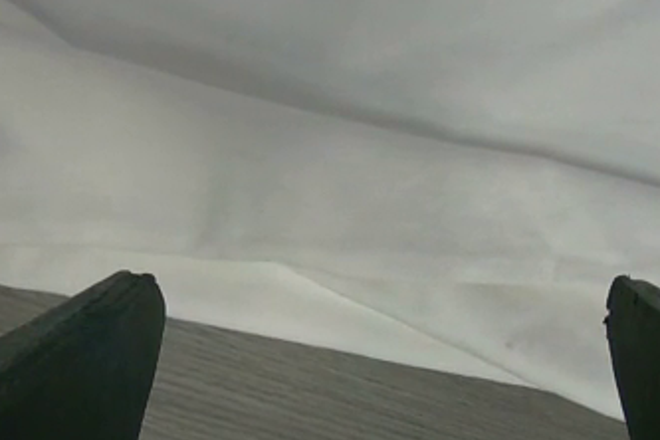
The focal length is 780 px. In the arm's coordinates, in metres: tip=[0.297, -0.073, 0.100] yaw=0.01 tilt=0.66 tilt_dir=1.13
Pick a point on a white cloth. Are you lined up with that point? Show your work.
White cloth: at (387, 34)
Going straight down, the gripper lands at: (293, 182)
Offset right in the image ≈ 0.029 m
Offset up in the image ≈ 0.042 m
Image right, in the arm's axes = (cos(yaw), sin(yaw)) = (cos(0.01), sin(0.01)) = (1.000, 0.010)
Image up, in the arm's axes = (-sin(yaw), cos(yaw)) = (-0.010, 1.000)
Move = offset right · image right + offset up · image up = 0.029 · (1.000, 0.010) + 0.042 · (-0.010, 1.000) = (0.029, 0.042) m
Target = tip + move = (0.297, -0.073) + (0.029, 0.042) = (0.326, -0.031) m
Distance to move = √(0.029² + 0.042²) = 0.051 m
Lined up (within 0.02 m)? 0.051 ≥ 0.02, so no
